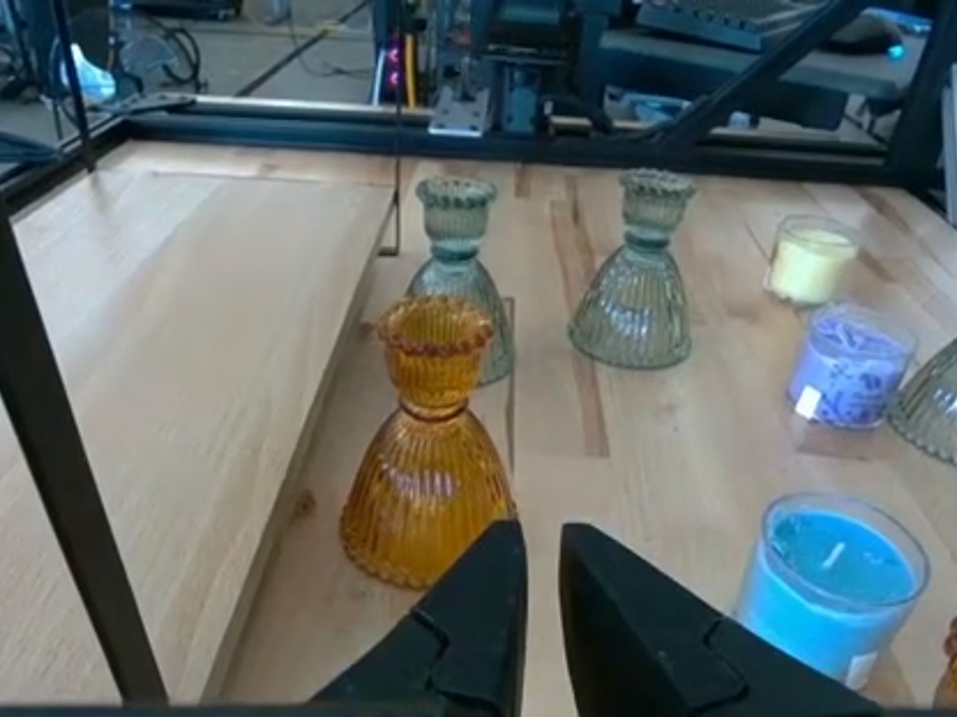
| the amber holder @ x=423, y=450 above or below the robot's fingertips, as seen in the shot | above |
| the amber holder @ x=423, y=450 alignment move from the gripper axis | 1.1 inches to the left and 1.6 inches down |
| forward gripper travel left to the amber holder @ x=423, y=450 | 5.5 inches |
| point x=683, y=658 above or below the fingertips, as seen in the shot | below |
